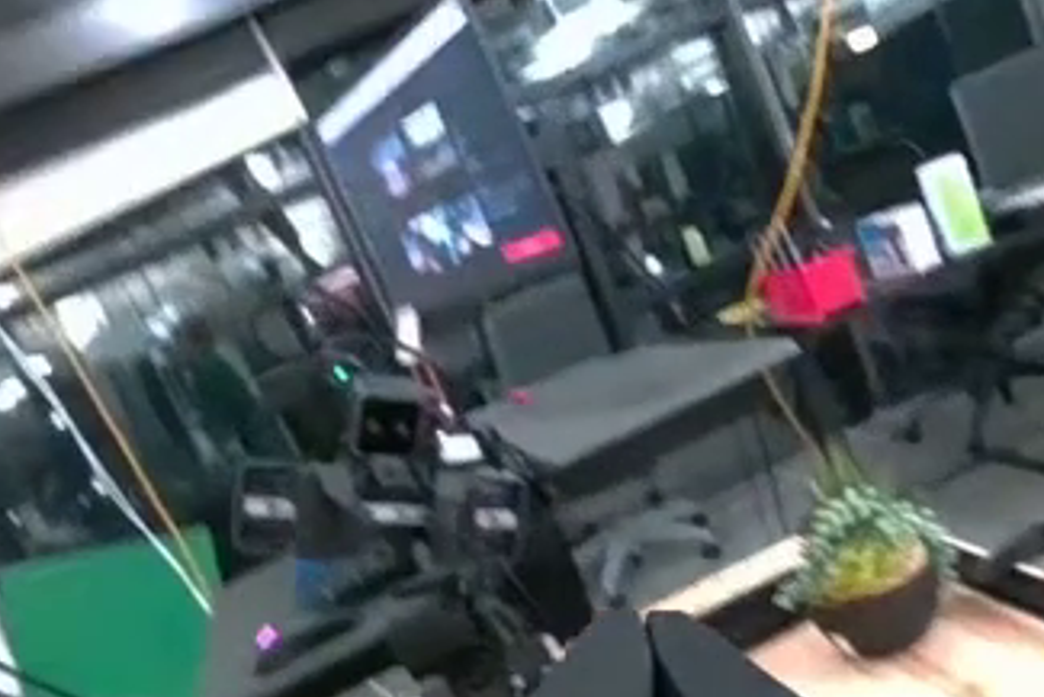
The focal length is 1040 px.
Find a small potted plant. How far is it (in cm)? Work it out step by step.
Pixel: (865, 582)
Opposite edges: (807, 525), (935, 605)
Size in the image = sqrt((935 - 807)**2 + (605 - 525)**2) = 151 px
Real size ~ 10.4 cm
Distance = focal length * real size / size in the image = 1040 * 10.4 / 151 = 71.6 cm
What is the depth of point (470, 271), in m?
1.354
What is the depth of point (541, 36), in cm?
394.6
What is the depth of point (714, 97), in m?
4.062
